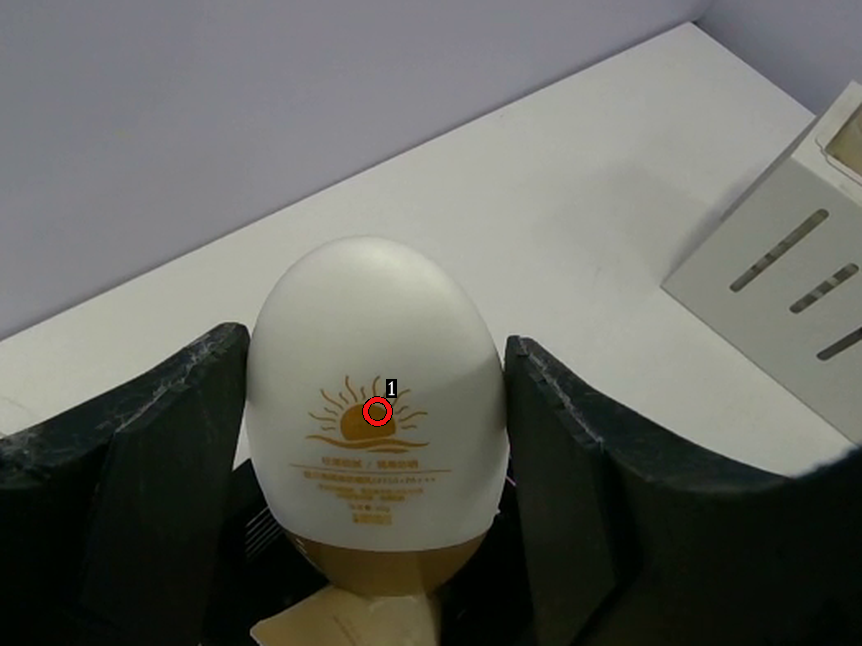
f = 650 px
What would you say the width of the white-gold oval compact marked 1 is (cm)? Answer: It's about 5.7 cm across.
